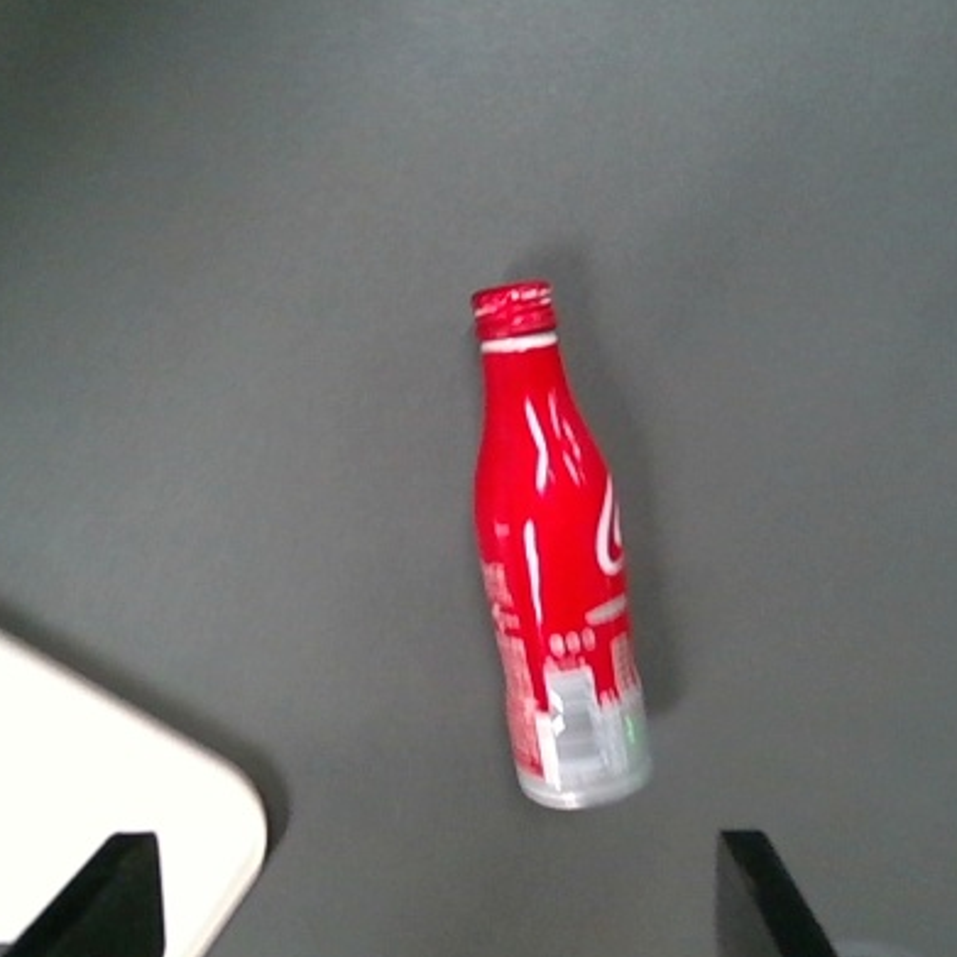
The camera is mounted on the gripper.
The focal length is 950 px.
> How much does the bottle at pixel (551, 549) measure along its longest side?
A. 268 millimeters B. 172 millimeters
B
